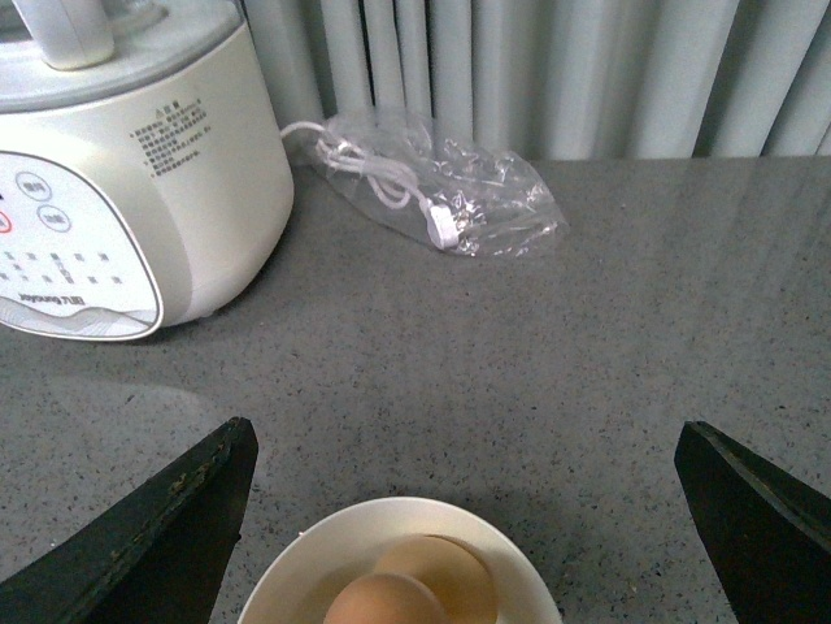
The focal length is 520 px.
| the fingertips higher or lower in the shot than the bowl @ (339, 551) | higher |
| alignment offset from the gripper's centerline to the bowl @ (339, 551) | left by 40 mm, then down by 120 mm |
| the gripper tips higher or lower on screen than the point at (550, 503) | higher |
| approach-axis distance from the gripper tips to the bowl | 60 mm |
